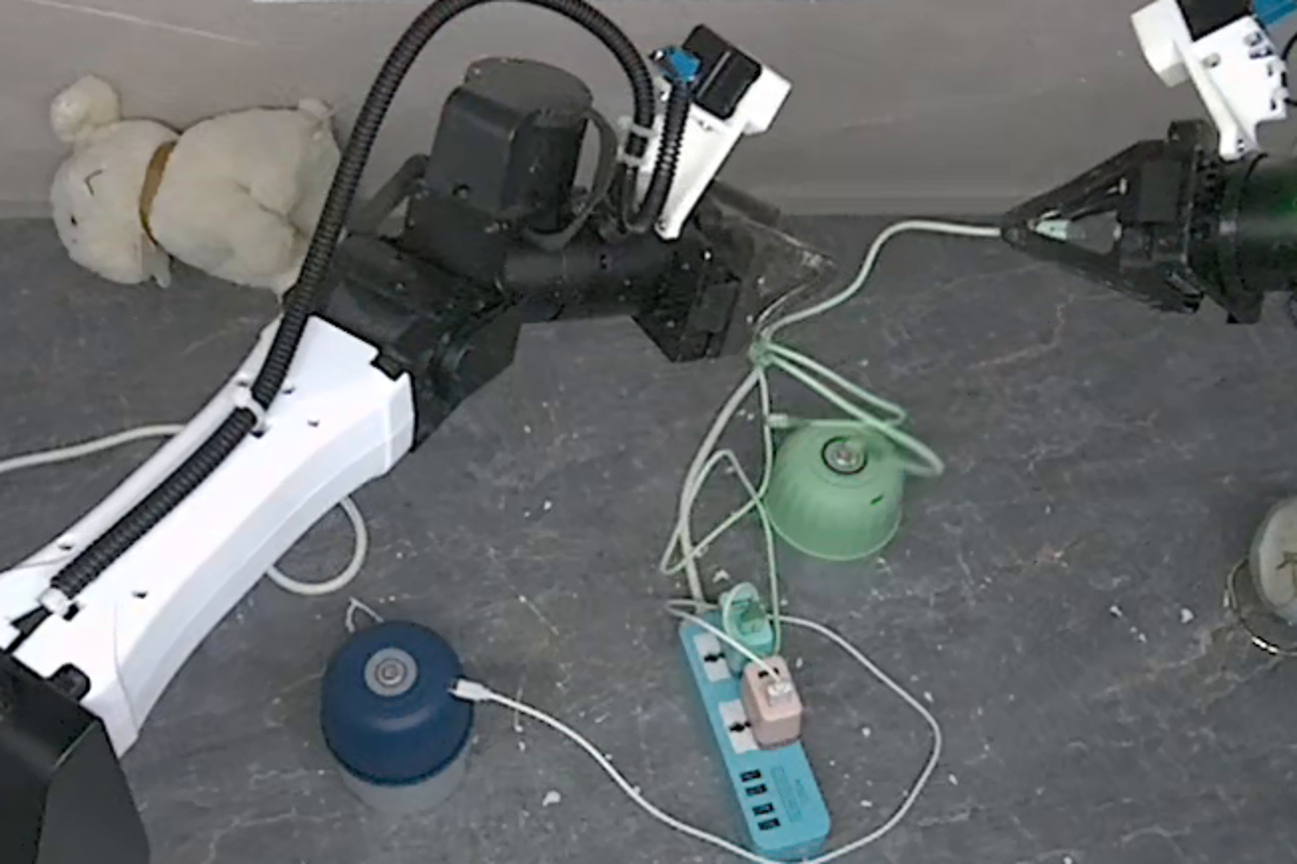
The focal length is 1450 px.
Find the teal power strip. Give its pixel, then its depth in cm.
(779, 807), 87.6 cm
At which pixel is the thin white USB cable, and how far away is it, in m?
(926, 713), 0.939 m
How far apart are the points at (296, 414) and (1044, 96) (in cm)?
83.8
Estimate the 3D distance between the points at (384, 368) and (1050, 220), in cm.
32.4
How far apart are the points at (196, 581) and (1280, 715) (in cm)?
76.6
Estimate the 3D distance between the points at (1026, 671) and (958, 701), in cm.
5.5
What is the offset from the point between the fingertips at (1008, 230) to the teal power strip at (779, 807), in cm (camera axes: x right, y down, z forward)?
-7.8, 33.4, 18.4
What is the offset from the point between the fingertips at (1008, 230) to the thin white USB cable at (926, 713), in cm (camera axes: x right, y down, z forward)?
2.8, 29.4, 24.7
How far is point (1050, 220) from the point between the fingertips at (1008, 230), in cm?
2.2
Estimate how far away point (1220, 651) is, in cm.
97.7
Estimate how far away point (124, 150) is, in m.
1.136
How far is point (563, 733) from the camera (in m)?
0.842
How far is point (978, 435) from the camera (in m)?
1.089
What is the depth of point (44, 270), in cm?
118.8
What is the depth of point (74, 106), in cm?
114.1
